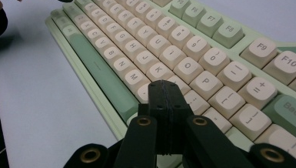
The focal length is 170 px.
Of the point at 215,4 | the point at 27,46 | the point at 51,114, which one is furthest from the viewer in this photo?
the point at 27,46

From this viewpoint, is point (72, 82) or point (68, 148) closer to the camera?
point (68, 148)

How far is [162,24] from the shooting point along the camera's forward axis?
158 mm

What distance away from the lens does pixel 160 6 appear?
0.596 feet

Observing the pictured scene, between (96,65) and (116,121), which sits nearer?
(116,121)

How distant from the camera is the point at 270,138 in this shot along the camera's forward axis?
0.319ft

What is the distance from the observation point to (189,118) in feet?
0.219

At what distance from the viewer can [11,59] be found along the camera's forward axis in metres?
0.229

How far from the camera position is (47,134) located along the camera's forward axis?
0.525 feet

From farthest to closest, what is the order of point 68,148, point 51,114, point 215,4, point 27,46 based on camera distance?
1. point 27,46
2. point 215,4
3. point 51,114
4. point 68,148

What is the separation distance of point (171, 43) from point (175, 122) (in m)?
0.100

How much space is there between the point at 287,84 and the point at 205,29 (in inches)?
2.87

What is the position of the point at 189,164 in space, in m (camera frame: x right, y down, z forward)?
(0.016, 0.031, 0.064)

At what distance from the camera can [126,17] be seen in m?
0.179

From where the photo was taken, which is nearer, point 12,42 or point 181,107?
point 181,107

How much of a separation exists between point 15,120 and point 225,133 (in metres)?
0.202

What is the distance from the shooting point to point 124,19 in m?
0.178

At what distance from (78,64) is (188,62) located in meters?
0.107

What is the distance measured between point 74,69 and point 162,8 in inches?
4.44

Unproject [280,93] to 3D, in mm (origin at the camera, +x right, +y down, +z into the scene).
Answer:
(88, 6, 112)

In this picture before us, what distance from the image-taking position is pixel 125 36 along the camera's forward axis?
165mm

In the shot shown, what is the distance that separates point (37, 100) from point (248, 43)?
0.214 meters

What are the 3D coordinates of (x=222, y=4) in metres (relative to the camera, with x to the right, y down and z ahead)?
(0.093, -0.099, 0.207)
